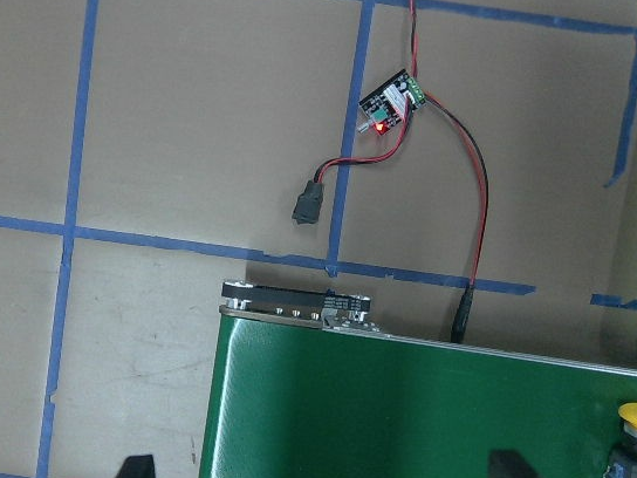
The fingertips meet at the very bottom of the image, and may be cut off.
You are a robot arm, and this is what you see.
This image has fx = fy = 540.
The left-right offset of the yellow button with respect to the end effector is 0.262 meters to the right.
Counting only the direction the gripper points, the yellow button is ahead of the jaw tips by 0.254 meters.
